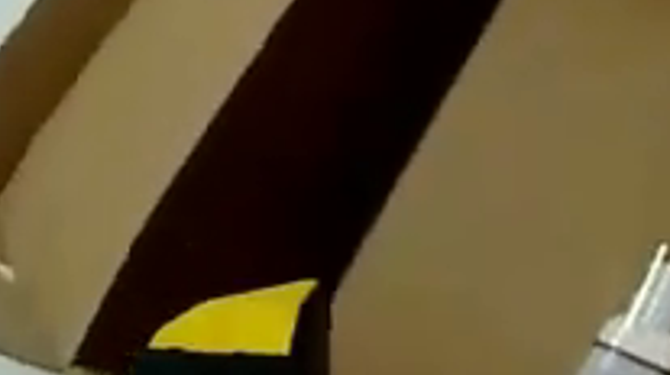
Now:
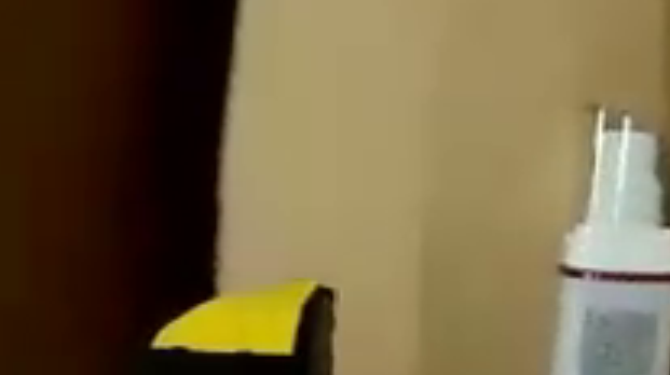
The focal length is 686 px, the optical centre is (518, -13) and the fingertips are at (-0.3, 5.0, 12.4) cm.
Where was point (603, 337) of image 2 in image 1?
out of view
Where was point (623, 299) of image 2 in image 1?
[629, 373]
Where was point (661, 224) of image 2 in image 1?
out of view
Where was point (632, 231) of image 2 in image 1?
[653, 332]
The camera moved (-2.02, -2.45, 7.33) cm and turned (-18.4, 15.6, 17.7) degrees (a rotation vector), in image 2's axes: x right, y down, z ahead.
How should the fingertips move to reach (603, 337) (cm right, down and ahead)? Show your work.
Match in image 1: out of view, so can't triangulate
Depth ≈ 14.3 cm
Right of the camera ≈ 2.0 cm
Down from the camera ≈ 8.1 cm
Offset = (right, down, depth) − fingertips = (2.0, 8.1, 14.3) − (-0.3, 5.0, 12.4) = (2.3, 3.1, 1.9) cm
Between the fingers? no
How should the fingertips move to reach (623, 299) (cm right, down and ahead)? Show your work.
Match in image 1: (629, 373)
Lens distortion: too large to triangulate
Depth ≈ 14.6 cm
Right of the camera ≈ 2.4 cm
Down from the camera ≈ 7.2 cm
Offset = (right, down, depth) − fingertips = (2.4, 7.2, 14.6) − (-0.3, 5.0, 12.4) = (2.7, 2.2, 2.2) cm
Between the fingers? no
